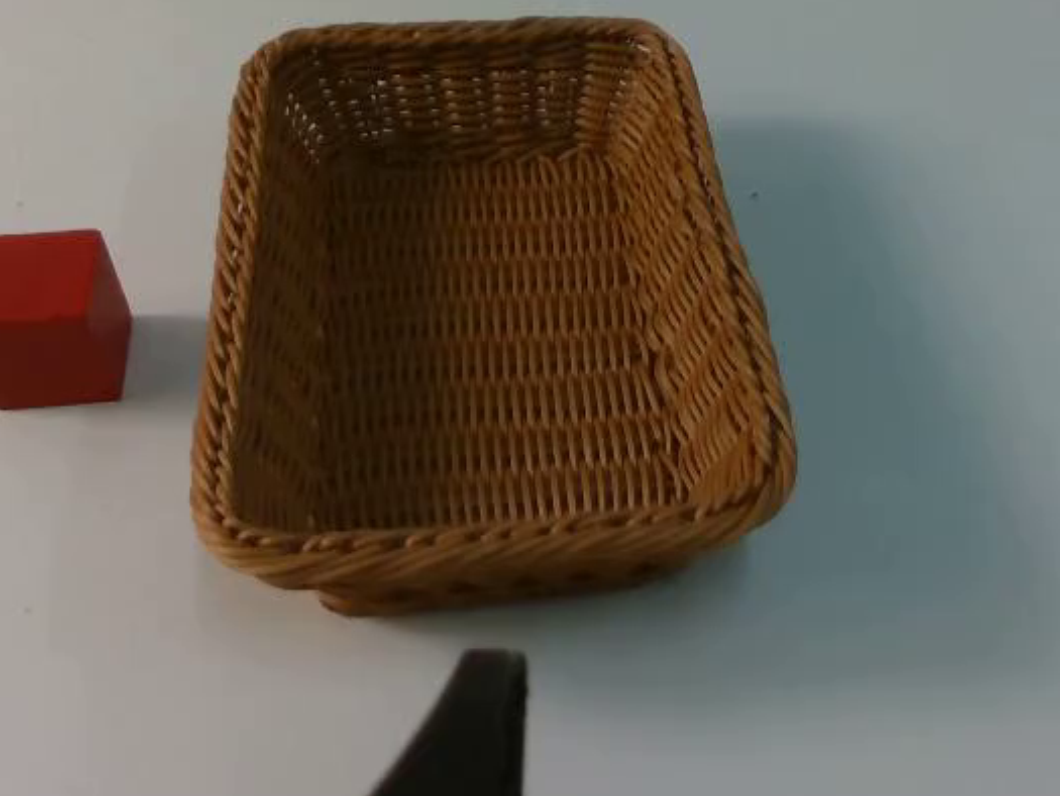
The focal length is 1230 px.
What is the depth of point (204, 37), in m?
0.67
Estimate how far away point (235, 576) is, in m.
0.45
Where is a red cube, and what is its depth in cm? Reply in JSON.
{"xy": [41, 308], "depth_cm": 46.9}
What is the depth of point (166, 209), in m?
0.58
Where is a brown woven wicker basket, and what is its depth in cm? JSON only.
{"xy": [493, 374], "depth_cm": 51.1}
